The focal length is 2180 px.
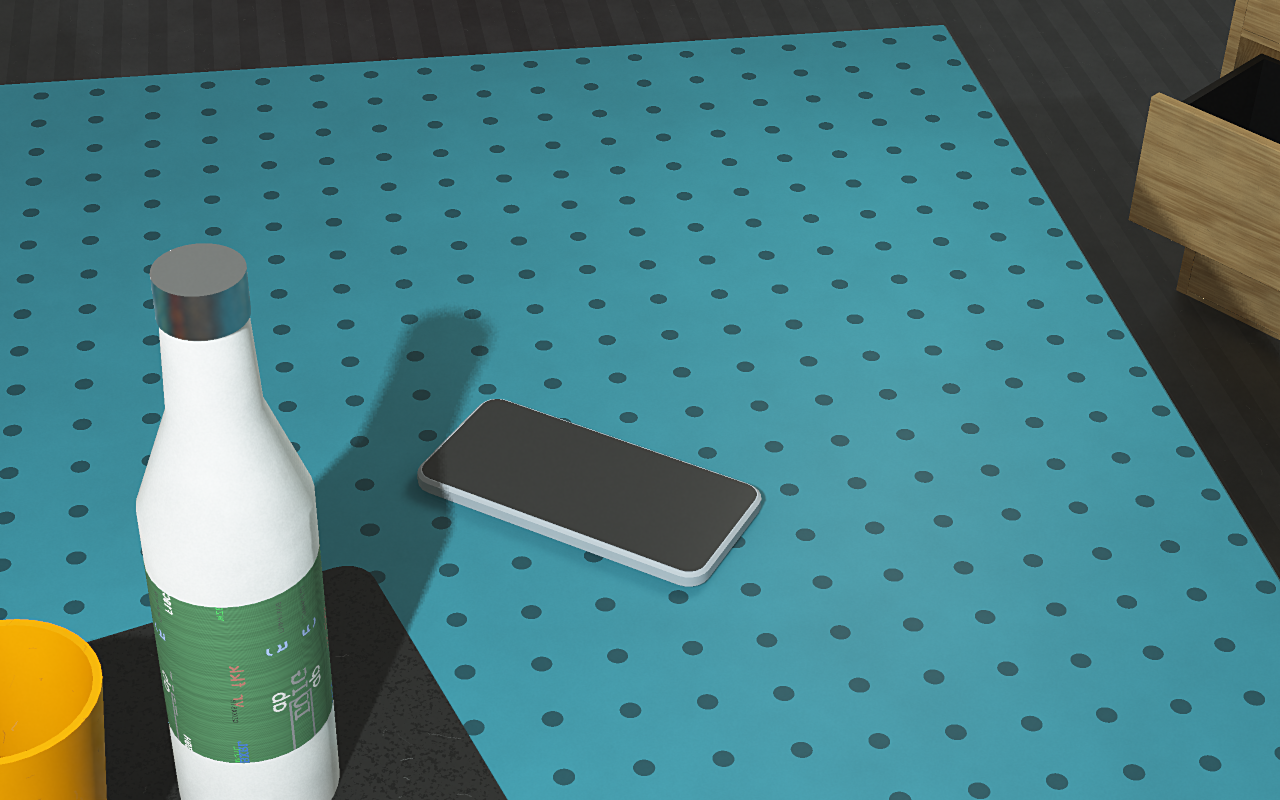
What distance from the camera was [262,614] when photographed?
738mm

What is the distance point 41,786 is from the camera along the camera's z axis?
2.308 ft

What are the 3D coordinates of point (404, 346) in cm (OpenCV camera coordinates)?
(-11.3, -2.6, 104.9)

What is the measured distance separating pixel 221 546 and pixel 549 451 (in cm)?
27.6

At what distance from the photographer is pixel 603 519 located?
93.7cm

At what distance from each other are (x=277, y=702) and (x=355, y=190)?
45.1 cm

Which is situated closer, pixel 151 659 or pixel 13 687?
pixel 13 687

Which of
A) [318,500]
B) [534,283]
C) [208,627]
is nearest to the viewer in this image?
[208,627]

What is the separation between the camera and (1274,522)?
2.02 metres

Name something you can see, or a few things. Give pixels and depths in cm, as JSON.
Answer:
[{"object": "phone", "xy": [592, 491], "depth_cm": 95.2}]

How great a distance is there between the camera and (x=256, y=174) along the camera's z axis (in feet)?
3.84

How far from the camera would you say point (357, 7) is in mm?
2800

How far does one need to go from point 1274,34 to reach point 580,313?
1240 millimetres

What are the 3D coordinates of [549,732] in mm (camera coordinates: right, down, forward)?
(-35, 129, 848)

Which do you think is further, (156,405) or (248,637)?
(156,405)

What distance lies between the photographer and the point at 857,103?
1.25m

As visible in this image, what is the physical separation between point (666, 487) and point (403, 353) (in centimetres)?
16.4

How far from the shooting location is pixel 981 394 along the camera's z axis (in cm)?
102.8
